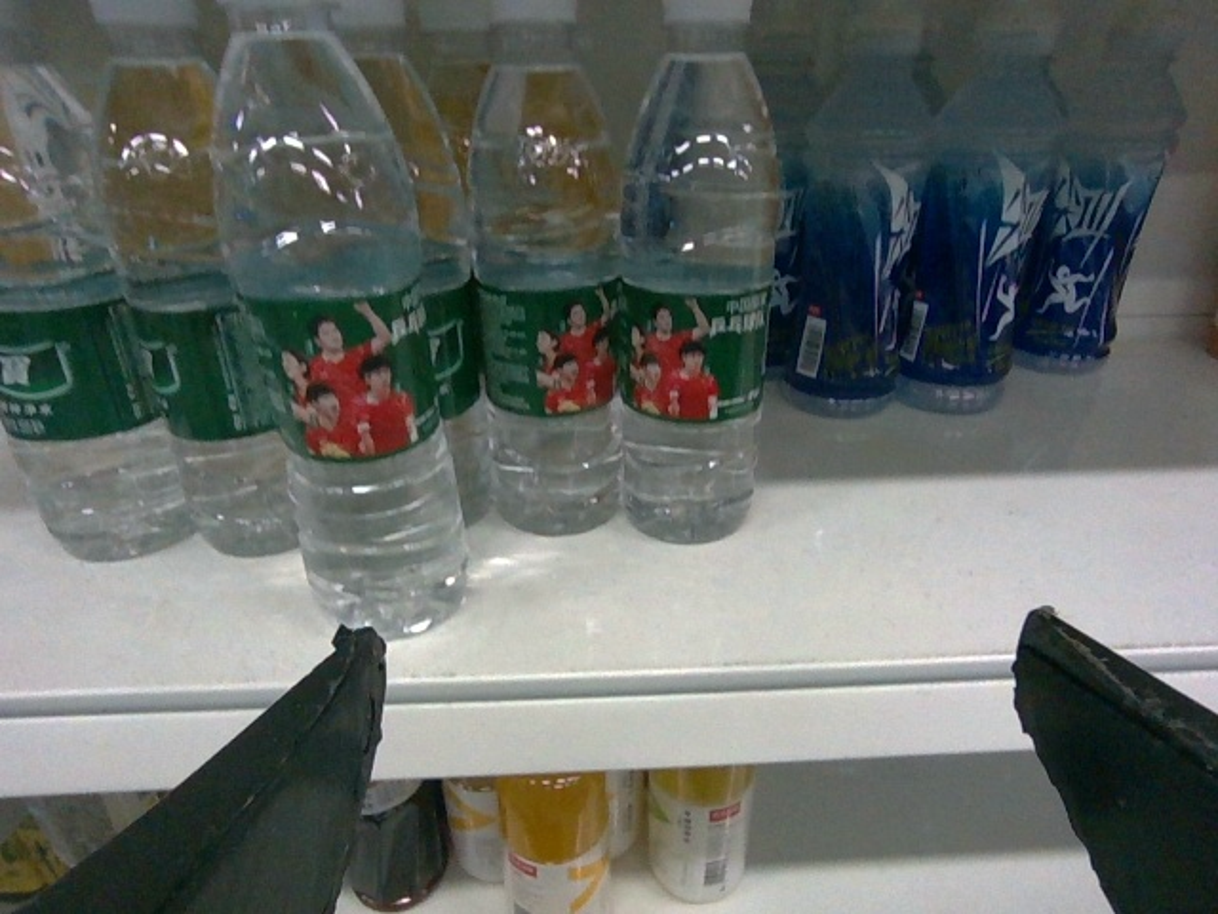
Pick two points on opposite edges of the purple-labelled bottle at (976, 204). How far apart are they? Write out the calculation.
Actual size: about 6.7 cm
Edges: (926, 195), (1040, 216)
Size in the image = sqrt((1040 - 926)^2 + (216 - 195)^2) = 116 px
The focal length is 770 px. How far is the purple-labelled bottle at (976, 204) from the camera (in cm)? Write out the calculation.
Depth = focal length * actual size / size in the image = 770 * 6.7 / 116 = 44.5 cm
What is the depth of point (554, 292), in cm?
30.2
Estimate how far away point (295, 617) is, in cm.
29.1
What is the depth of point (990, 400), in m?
0.463
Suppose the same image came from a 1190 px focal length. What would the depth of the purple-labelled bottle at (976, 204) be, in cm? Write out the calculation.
Depth = focal length * actual size / size in the image = 1190 * 6.7 / 116 = 68.7 cm
